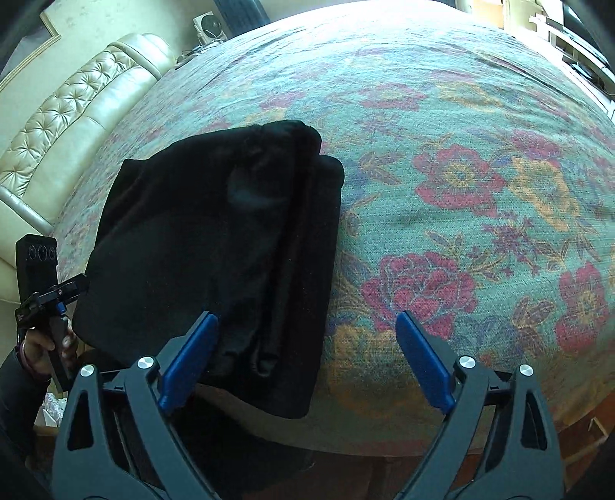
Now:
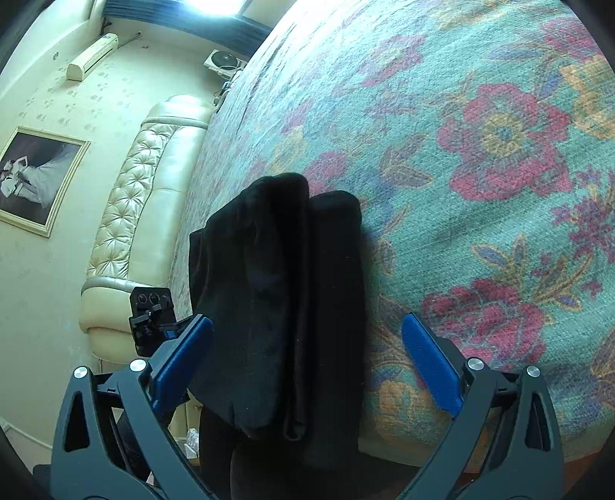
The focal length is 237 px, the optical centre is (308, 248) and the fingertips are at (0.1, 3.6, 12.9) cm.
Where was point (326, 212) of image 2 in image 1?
[328, 170]
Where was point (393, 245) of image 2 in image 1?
[360, 216]
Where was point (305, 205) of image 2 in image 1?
[316, 153]
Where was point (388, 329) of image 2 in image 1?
[345, 278]
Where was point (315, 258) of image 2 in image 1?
[311, 195]
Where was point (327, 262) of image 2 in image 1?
[319, 203]
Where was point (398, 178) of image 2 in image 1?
[374, 174]
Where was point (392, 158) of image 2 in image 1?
[372, 160]
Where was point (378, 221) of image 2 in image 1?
[348, 197]
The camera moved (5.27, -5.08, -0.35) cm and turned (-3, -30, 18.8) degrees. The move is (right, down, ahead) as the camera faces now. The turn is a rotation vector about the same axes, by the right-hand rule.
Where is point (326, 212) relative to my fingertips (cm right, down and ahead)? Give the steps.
Match in image 1: (328, 170)
Lens distortion: small
Corrected for the turn = (328, 170) rotated by (3, 30, -18.8) degrees = (434, 115)
Disparity in x = 434 − 326 = 108 px
Pixels from centre = 434 − 308 = 126 px
Depth = (focal length × move right − pixels from centre × move ahead) / disparity = (237 × 5.27 − 126 × (-0.35)) / 108 = (1248.99 − (-44.1)) / 108 = 1293.09 / 108 = 12.0 cm
Right of the camera = (x − centre x) × depth / focal length = (326 − 308) × 12.0 / 237 = 0.9 cm
Down from the camera = (y − centre y) × depth / focal length = (212 − 248) × 12.0 / 237 = -1.8 cm
From the fingertips = (right, down, depth) − fingertips = (0.9, -1.8, 12.0) − (0.1, 3.6, 12.9) = (0.8, -5.4, -0.9) cm
Between the fingers? no
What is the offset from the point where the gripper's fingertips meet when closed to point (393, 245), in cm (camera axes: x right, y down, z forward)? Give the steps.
Match in image 1: (360, 216)
Lens distortion: small
Corrected for the turn = (360, 216) rotated by (3, 30, -18.8) degrees = (500, 147)
Disparity in x = 500 − 393 = 107 px
Pixels from centre = 500 − 308 = 192 px
Depth = (focal length × move right − pixels from centre × move ahead) / disparity = (237 × 5.27 − 192 × (-0.35)) / 107 = (1248.99 − (-67.2)) / 107 = 1316.19 / 107 = 12.3 cm
Right of the camera ≈ 4.6 cm
Down from the camera ≈ -0.2 cm
From the fingertips = (right, down, depth) − fingertips = (4.6, -0.2, 12.3) − (0.1, 3.6, 12.9) = (4.5, -3.8, -0.6) cm
Between the fingers? no
